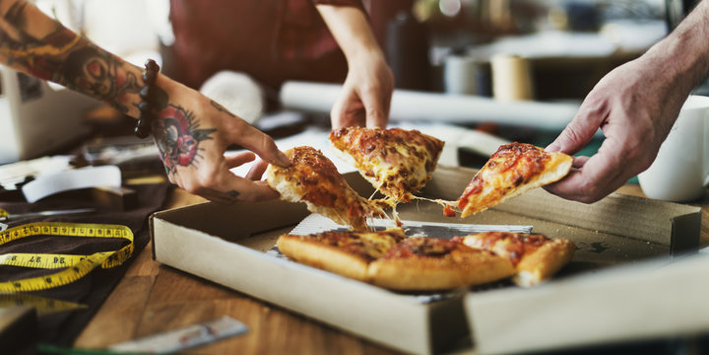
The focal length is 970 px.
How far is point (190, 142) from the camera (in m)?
0.917
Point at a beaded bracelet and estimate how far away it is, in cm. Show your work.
Location: (148, 100)
Edges: (143, 137), (152, 59)
Apparent span = √((152 - 143)² + (137 - 59)²) = 79 px
Physical span ≈ 7.5 cm
Depth = focal length · physical span / apparent span = 970 · 7.5 / 79 = 92.1 cm
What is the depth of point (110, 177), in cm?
123.8
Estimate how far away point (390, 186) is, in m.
1.097
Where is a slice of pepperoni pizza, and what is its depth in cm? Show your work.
Location: (436, 266)
Edges: (369, 266), (513, 266)
Apparent span = 513 - 369 = 144 px
Physical span ≈ 12.3 cm
Depth = focal length · physical span / apparent span = 970 · 12.3 / 144 = 82.9 cm
